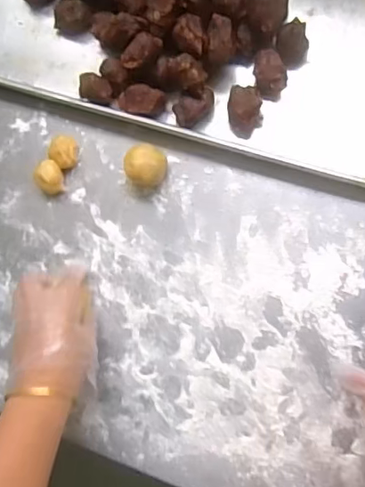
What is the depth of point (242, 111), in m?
0.62
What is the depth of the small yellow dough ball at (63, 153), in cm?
65.5
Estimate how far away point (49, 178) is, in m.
0.64
